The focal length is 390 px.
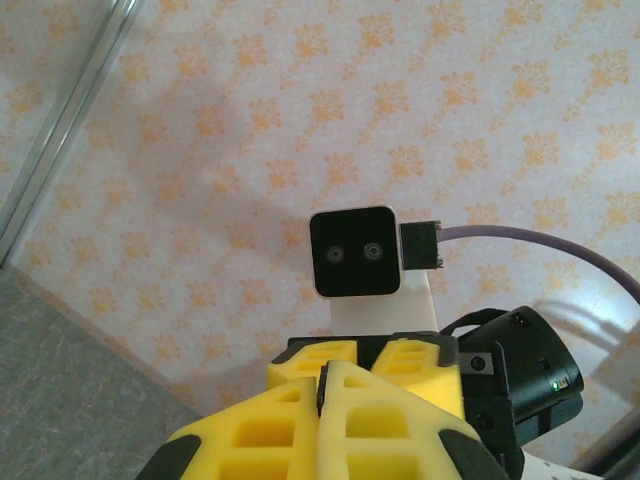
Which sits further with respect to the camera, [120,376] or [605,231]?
[120,376]

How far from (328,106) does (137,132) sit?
312 millimetres

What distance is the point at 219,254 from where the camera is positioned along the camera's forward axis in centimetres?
65.1

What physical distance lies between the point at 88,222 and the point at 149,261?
0.127 metres

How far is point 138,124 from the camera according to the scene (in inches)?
24.77

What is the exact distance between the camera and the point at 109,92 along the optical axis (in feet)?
2.053

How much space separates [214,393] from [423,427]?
0.705 m

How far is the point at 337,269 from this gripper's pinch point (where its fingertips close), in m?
0.097

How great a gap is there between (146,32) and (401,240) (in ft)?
1.987

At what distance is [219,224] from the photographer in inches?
25.24

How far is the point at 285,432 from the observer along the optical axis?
0.070 meters

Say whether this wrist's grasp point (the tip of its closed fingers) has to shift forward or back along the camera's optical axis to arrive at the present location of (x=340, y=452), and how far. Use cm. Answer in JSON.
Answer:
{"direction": "back", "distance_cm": 3.6}

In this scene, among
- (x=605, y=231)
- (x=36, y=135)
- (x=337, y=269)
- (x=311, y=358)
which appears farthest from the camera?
(x=36, y=135)

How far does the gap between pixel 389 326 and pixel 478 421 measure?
0.055 m

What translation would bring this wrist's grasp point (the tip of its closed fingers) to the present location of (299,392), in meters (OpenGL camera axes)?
(-0.004, 0.004, 0.013)

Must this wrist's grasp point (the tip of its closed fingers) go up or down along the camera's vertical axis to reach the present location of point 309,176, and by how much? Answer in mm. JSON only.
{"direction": "up", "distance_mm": 134}

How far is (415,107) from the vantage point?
56.4 cm

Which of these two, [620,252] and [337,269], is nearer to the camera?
[337,269]

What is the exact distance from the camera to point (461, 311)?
23.94 inches

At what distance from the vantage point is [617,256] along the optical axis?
559mm

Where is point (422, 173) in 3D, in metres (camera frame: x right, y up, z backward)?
(0.158, 0.100, -0.580)

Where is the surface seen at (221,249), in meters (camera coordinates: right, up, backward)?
(-0.154, -0.014, -0.648)

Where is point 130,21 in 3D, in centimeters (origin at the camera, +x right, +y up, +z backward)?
(-28.3, 33.6, -59.6)

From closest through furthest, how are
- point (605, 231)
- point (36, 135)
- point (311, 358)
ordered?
point (311, 358), point (605, 231), point (36, 135)

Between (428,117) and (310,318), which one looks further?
(310,318)

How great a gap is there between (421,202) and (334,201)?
0.429 ft

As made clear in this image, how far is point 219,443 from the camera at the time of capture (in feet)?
0.201
